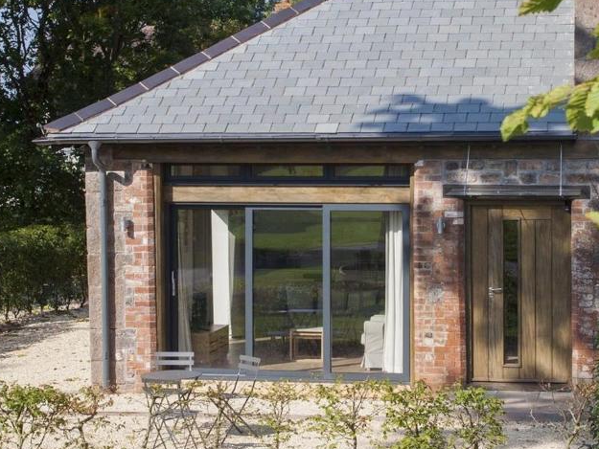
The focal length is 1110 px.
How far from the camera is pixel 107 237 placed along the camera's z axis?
13152 millimetres

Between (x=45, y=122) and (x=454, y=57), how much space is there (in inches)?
662

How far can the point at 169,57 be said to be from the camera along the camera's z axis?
27917mm

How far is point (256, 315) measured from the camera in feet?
44.0

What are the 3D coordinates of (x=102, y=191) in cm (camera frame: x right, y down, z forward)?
(-234, -39, 1308)

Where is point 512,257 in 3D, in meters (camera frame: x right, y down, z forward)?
(2.44, 0.37, 12.72)

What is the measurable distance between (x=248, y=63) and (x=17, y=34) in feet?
52.6

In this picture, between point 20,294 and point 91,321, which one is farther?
point 20,294

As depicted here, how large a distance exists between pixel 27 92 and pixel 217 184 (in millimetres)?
16376

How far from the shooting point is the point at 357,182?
12957 millimetres

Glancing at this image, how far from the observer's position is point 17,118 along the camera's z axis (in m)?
27.9

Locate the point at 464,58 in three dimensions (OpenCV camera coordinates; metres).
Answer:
(1.98, -1.99, 13.26)

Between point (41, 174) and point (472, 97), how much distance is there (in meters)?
16.8

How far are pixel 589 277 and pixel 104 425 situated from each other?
18.0ft

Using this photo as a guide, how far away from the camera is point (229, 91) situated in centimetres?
1335

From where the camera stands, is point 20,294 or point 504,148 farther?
point 20,294

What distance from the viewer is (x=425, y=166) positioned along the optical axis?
41.1 feet

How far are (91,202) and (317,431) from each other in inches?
175

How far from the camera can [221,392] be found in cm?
989

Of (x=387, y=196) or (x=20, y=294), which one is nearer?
(x=387, y=196)

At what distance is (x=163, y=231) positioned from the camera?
13.3 meters
